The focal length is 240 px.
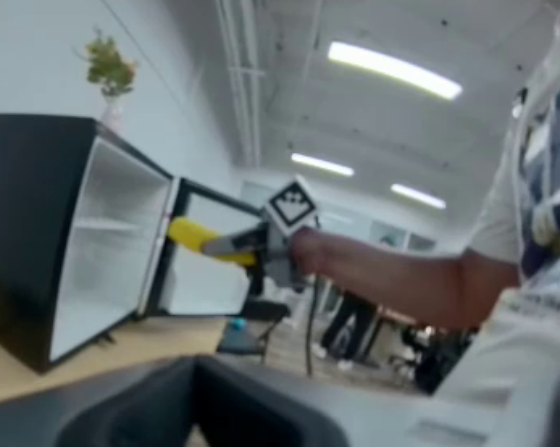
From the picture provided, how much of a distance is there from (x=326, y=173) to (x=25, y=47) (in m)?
5.72

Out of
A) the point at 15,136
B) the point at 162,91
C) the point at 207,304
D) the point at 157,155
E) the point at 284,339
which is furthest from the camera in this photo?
the point at 284,339

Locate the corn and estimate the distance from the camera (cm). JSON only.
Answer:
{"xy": [197, 238], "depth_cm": 38.5}

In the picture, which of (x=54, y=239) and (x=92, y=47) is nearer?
(x=54, y=239)

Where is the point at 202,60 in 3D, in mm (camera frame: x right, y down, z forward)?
(-742, -1861, 2384)

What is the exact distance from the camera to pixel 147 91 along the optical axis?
4.954 feet

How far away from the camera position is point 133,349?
19.64 inches

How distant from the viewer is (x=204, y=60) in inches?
95.78

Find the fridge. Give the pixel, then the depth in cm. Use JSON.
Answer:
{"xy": [21, 257], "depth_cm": 24.7}

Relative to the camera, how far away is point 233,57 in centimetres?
217.8

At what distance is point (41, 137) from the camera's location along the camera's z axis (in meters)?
0.26

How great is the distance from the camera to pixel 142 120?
156.2 cm

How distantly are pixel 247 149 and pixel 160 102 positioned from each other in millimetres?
3238

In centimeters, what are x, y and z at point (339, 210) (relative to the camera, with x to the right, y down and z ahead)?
(135.1, -29.1, 577.0)

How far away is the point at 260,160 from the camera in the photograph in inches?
228.39

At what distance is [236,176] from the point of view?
5.73 metres

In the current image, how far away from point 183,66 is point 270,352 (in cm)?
301.2

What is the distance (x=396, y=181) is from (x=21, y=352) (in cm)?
658.3

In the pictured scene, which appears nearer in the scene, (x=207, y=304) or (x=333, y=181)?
(x=207, y=304)
